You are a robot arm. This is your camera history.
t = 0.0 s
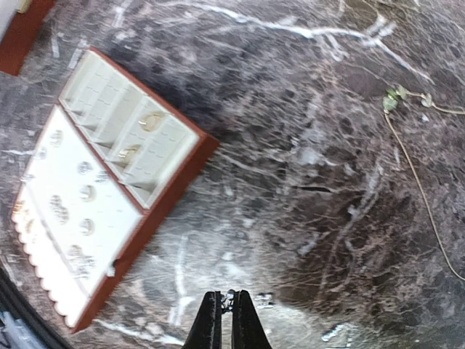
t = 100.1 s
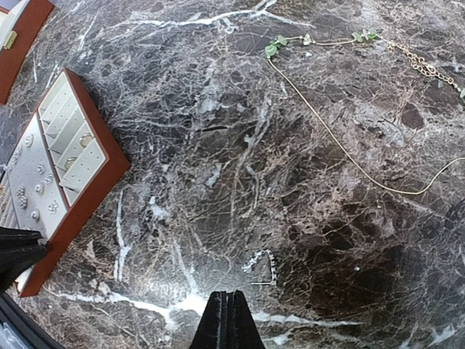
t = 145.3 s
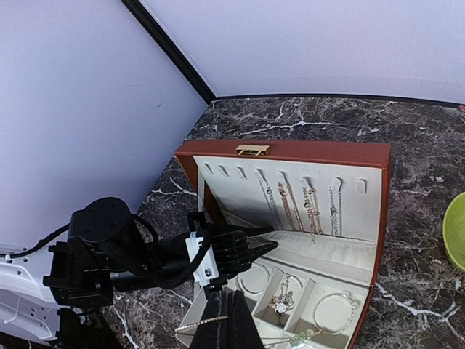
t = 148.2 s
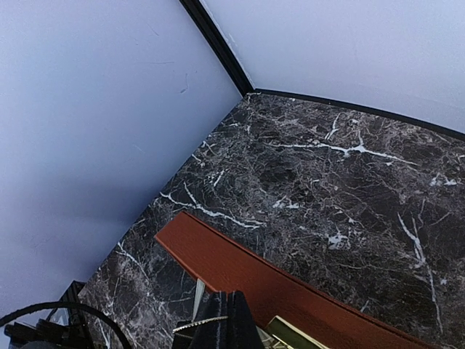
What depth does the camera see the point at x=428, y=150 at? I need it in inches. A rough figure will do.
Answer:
12in.
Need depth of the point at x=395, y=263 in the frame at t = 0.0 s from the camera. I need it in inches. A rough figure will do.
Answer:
4in.
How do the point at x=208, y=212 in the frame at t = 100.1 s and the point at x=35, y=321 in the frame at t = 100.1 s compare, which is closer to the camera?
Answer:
The point at x=208, y=212 in the frame at t = 100.1 s.
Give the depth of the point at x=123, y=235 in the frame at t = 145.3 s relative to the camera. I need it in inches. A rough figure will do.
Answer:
8in.
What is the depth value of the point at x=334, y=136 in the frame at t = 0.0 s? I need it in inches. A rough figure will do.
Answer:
5in.
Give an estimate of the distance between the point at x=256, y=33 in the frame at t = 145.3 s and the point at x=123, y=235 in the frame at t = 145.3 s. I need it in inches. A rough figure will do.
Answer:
20in.
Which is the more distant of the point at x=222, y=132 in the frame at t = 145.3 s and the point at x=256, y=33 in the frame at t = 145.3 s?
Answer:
The point at x=222, y=132 in the frame at t = 145.3 s.
